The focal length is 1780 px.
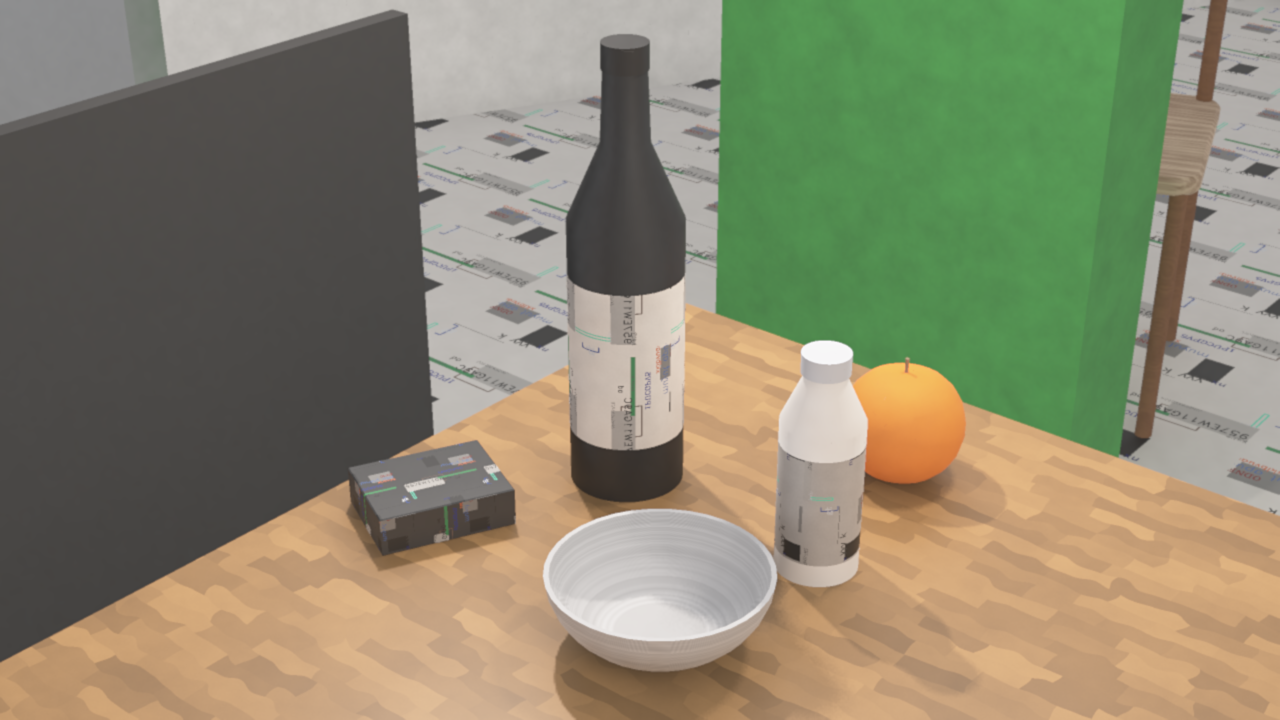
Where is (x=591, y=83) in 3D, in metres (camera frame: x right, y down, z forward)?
(-0.122, -0.693, 4.467)

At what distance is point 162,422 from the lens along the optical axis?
1481 millimetres

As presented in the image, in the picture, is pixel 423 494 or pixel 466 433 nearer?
pixel 423 494

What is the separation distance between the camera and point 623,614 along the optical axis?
1.054 m

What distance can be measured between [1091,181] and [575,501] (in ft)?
3.967

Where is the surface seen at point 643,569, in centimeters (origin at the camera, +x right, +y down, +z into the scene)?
(0.2, 12.7, 107.8)

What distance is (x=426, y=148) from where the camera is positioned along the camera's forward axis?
415.5cm

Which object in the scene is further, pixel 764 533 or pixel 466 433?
pixel 466 433

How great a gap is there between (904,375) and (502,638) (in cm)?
32.2

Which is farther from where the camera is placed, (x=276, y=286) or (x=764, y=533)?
(x=276, y=286)

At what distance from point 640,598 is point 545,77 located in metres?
3.452

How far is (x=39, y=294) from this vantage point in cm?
135.1

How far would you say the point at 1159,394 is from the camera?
3086mm

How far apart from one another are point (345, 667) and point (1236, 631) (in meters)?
0.519

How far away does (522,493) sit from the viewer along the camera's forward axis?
3.880 ft

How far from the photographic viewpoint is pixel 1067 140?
2.181 meters

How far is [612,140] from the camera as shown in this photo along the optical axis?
1.082m

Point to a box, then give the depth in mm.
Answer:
[431, 497], 1127 mm
